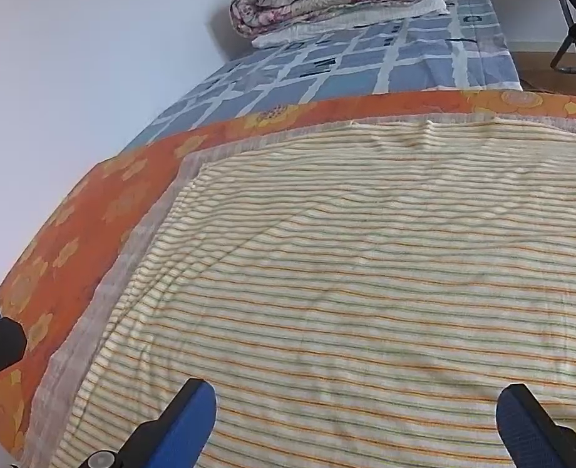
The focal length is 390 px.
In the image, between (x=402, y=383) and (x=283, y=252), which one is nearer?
(x=402, y=383)

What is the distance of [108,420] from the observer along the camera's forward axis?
0.28 metres

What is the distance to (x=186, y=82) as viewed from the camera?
4.047 feet

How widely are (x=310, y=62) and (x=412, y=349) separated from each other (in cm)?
86.5

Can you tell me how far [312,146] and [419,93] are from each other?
8.14 inches

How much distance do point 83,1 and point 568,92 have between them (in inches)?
61.42

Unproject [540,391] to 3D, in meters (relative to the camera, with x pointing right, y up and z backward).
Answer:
(0.144, -0.090, -0.174)

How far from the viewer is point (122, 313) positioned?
366 millimetres

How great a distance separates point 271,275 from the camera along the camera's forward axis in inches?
12.75

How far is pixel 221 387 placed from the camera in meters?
0.26

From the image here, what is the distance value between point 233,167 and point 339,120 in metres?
0.17

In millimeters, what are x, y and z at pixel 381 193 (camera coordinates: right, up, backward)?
(86, 39, -352)

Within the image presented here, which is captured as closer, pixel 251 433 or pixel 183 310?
pixel 251 433

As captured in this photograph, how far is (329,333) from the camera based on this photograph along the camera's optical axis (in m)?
0.26

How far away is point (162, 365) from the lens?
0.30 m

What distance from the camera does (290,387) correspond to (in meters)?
0.24

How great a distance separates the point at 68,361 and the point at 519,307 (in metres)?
0.43

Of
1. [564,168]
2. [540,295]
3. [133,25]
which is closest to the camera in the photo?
[540,295]

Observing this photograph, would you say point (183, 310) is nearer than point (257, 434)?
No

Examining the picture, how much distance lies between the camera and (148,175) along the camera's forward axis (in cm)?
66.4

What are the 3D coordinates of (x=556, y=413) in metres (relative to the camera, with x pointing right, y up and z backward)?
(0.146, -0.098, -0.157)

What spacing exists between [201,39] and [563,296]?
1.41 metres

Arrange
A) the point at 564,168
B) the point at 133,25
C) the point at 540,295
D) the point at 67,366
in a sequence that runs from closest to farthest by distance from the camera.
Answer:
the point at 540,295 → the point at 564,168 → the point at 67,366 → the point at 133,25
